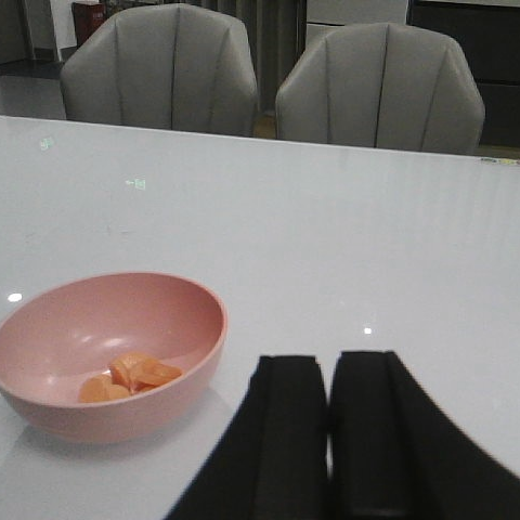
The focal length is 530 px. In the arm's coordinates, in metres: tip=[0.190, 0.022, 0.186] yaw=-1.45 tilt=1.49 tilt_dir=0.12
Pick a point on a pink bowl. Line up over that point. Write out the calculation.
Pink bowl: at (62, 338)
Spot straight below the gripper: (329, 393)
Gap right in the picture ≈ -0.168 m
Gap up in the picture ≈ 0.197 m
Picture right, in the arm's axes = (cos(yaw), sin(yaw)) = (cos(-1.45), sin(-1.45)) = (0.121, -0.993)
Picture up, in the arm's axes = (-sin(yaw), cos(yaw)) = (0.993, 0.121)
Move = gap right × picture right + gap up × picture up = -0.168 × (0.121, -0.993) + 0.197 × (0.993, 0.121) = (0.175, 0.191) m
Goal = tip + move = (0.190, 0.022) + (0.175, 0.191) = (0.365, 0.213) m
Distance to move = √(0.175² + 0.191²) = 0.259 m
Lined up to begin with (within 0.02 m)? 0.259 ≥ 0.02, so no
